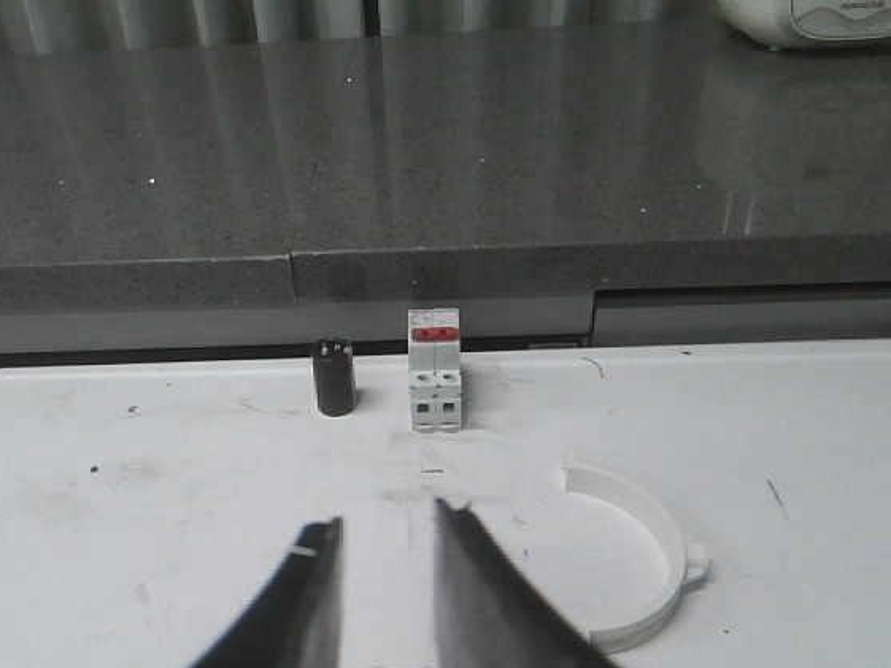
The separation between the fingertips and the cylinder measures 43.1 cm.
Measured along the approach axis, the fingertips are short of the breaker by 39.9 cm.
